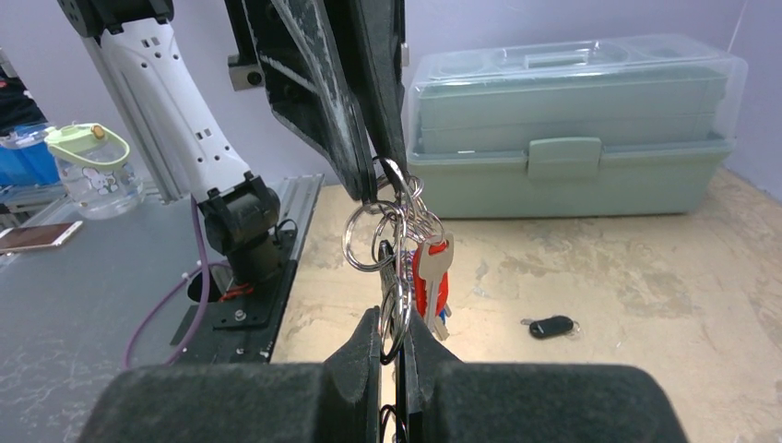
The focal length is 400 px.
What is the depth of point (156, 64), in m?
0.41
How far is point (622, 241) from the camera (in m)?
0.55
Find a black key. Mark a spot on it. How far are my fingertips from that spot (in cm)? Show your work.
Where the fingertips would meet: at (393, 298), depth ≈ 14.8 cm
Black key: at (547, 328), depth ≈ 43.8 cm
Forward = object depth - fingertip depth = 43.8 - 14.8 = 29.0 cm
Right of the fingertips ≈ 16.5 cm
Down from the fingertips ≈ 8.5 cm
Distance = √(forward² + right² + down²) = √(29.0² + 16.5² + 8.5²) = 34.4 cm
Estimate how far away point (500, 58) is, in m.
0.58
